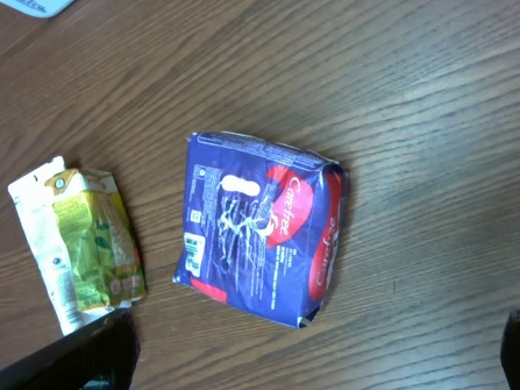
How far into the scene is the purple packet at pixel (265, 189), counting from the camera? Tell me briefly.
Somewhere near 0.266 m.
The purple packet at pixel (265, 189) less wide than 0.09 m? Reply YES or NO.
NO
